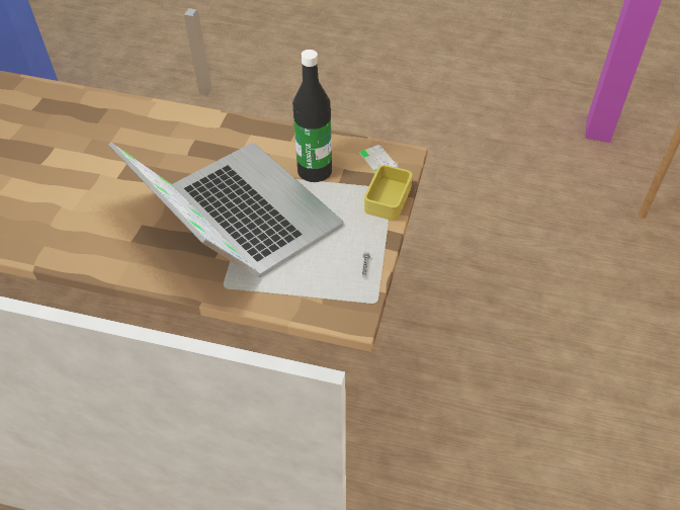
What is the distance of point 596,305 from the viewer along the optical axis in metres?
2.200

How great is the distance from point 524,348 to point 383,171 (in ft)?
2.680

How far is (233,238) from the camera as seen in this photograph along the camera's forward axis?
148.3 centimetres

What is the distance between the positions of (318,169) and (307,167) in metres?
0.024

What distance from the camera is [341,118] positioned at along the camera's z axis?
276.1cm

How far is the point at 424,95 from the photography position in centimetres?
284.9

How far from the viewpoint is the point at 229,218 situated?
151.9cm

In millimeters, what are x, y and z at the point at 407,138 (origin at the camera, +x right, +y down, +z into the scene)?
(247, -430, 2691)

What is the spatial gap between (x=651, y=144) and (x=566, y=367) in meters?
1.078

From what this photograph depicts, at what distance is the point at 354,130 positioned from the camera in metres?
2.720

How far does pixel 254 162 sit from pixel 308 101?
239 mm

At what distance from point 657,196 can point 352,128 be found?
1112 mm

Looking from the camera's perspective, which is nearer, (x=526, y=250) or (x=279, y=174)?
(x=279, y=174)

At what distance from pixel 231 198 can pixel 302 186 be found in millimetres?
151

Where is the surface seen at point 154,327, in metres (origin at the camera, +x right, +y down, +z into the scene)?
(-0.538, 0.210, 2.167)

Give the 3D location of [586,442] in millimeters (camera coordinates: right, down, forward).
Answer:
(653, 498, 1915)

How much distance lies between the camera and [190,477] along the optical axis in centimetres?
137.1

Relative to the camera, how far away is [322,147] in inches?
60.20

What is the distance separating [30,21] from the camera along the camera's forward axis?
249.6cm
